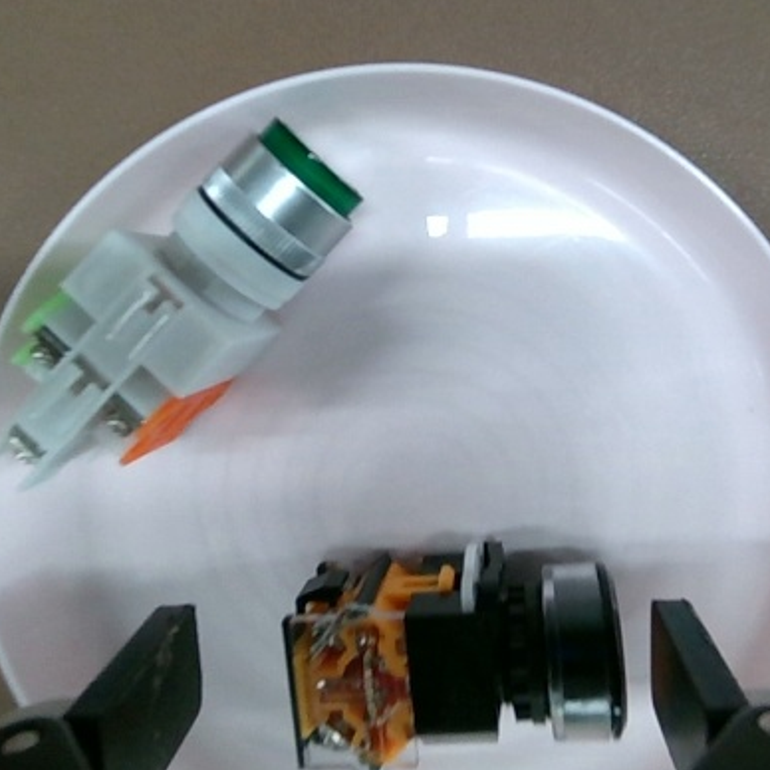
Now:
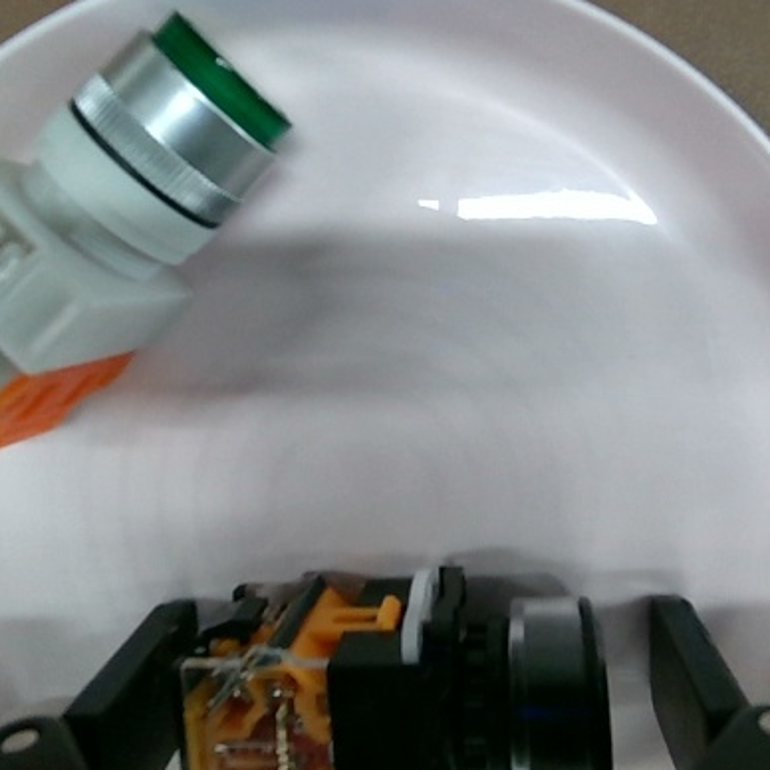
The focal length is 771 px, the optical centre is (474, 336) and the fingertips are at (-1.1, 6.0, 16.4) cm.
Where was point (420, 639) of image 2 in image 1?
[474, 594]
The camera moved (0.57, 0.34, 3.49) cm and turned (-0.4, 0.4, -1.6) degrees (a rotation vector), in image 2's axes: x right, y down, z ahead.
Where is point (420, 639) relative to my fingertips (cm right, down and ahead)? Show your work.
Same point in image 1: (474, 594)
Lens distortion: small
Without the rotation = (474, 594) rotated by (0.4, -0.4, 1.6) degrees = (462, 588)
Parallax in y = 588 - 639 = -51 px
Pixels from centre = 588 - 336 = 252 px
Depth = (focal length · move down - pixels from centre · move ahead) / parallax = (771 · 0.34 - 252 · 3.49) / (-51) = (262.14 - 879.48) / (-51) = -617.34 / (-51) = 12.1 cm
Right of the camera = (x - centre x) · depth / focal length = (420 - 474) · 12.1 / 771 = -0.8 cm
Down from the camera = (y - centre y) · depth / focal length = (639 - 336) · 12.1 / 771 = 4.8 cm
Offset = (right, down, depth) - fingertips = (-0.8, 4.8, 12.1) - (-1.1, 6.0, 16.4) = (0.3, -1.2, -4.3) cm
Between the fingers? maybe
